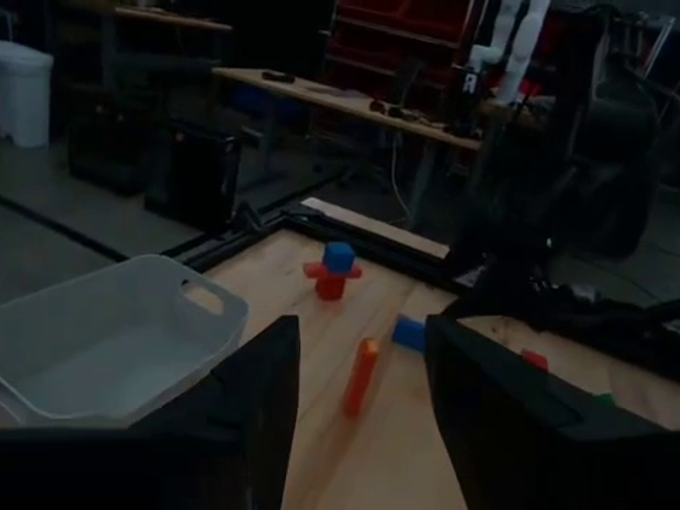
- the spot at pixel (27, 241) depth: 2.1 m
- the spot at pixel (452, 102) distance from viewpoint: 2.7 m
- closer to viewer the spot at pixel (495, 106) vs the spot at pixel (377, 140): the spot at pixel (495, 106)
- the spot at pixel (598, 218) observed depth: 0.4 m
- the spot at pixel (391, 72) range from camera: 3.6 m
- camera depth of the spot at pixel (254, 111): 3.8 m
